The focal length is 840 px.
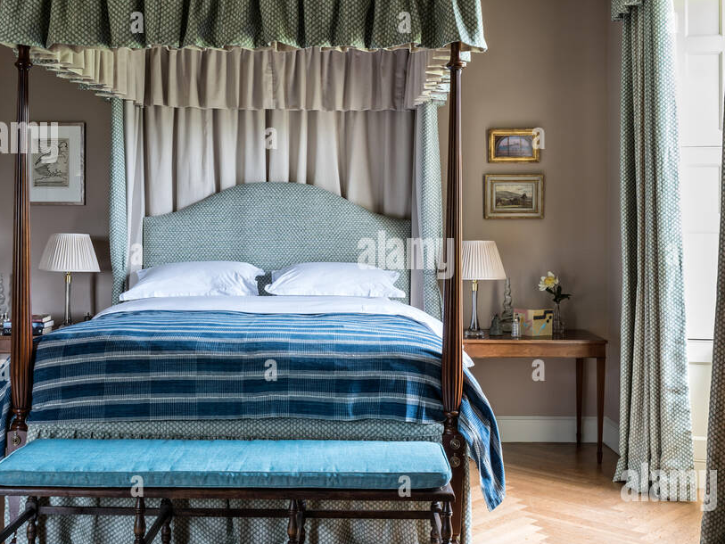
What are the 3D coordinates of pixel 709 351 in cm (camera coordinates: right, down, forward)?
(180, 41, 425)

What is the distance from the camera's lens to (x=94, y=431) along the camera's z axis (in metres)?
3.23

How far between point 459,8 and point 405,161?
82.4 inches

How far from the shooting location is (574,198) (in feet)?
17.0

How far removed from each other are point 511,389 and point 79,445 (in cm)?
291

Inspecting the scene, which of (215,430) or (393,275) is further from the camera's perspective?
(393,275)

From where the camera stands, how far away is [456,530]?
3201 millimetres

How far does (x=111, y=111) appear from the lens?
523 centimetres

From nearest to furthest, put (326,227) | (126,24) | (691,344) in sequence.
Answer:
(126,24), (691,344), (326,227)

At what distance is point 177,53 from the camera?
16.2ft

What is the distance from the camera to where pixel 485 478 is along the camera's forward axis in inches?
125

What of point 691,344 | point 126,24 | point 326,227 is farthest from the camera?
point 326,227

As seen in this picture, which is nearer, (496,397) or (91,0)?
(91,0)

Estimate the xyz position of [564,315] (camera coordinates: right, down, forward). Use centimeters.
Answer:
(127, 27, 516)

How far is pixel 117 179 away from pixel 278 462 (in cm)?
267

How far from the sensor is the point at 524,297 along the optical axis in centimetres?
519

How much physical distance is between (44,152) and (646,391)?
3.85 meters

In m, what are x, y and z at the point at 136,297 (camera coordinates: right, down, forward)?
(-1.24, 0.14, 4.67)

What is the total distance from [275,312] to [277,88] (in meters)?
1.60

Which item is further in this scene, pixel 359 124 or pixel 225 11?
pixel 359 124

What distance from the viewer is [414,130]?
16.6ft

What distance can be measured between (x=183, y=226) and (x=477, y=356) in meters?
1.94

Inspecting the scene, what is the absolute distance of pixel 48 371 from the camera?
327cm
